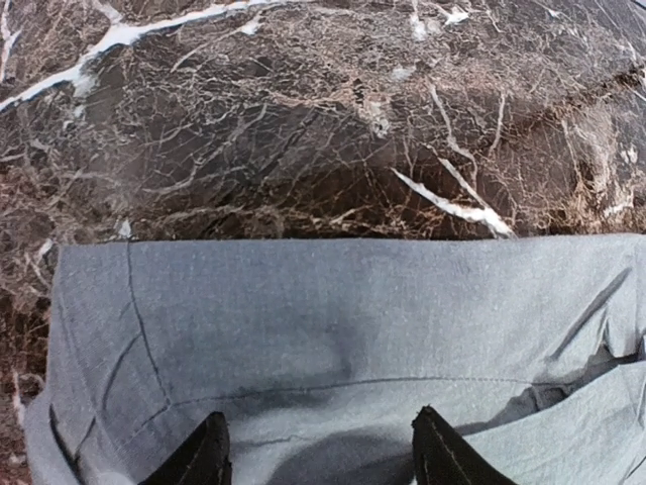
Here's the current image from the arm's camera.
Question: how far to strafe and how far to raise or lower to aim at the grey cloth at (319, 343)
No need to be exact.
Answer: Left: 1 mm and up: 10 mm.

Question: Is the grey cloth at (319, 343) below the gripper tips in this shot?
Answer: No.

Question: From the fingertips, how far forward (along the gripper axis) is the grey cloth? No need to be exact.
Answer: 29 mm.

